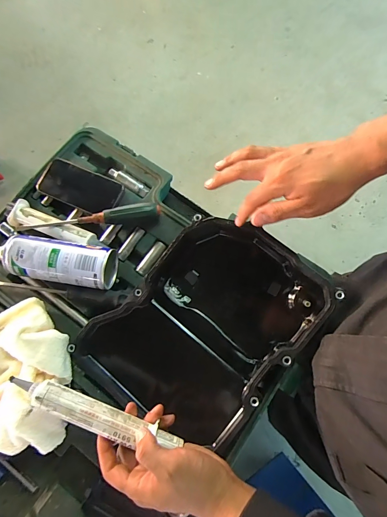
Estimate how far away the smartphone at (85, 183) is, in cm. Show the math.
Edges: (43, 172), (117, 202)
Real span across the view ≈ 14.1 cm
Apparent span = sqrt((117 - 43)^2 + (202 - 172)^2) = 80 px
Focal length ≈ 310 px
Distance from the camera = focal length * real span / apparent span = 310 * 14.1 / 80 = 54.6 cm
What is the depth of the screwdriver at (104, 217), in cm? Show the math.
Edges: (16, 227), (158, 218)
Real span across the view ≈ 23.7 cm
Apparent span = sqrt((158 - 16)^2 + (227 - 218)^2) = 142 px
Distance from the camera = focal length * real span / apparent span = 310 * 23.7 / 142 = 51.7 cm
